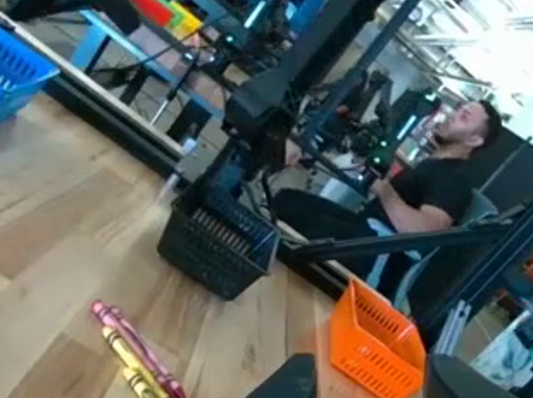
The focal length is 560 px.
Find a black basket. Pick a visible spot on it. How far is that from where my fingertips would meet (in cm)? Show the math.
Where the fingertips would meet: at (378, 382), depth ≈ 11.0 cm
Black basket: at (216, 243), depth ≈ 52.6 cm
Ahead = object depth − fingertip depth = 52.6 − 11.0 = 41.6 cm
Right of the fingertips ≈ -11.4 cm
Down from the fingertips ≈ -5.8 cm
Distance = √(ahead² + right² + down²) = √(41.6² + (-11.4)² + (-5.8)²) = 43.5 cm
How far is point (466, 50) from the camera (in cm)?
422.9
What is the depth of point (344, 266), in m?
0.861
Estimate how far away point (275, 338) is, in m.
0.571
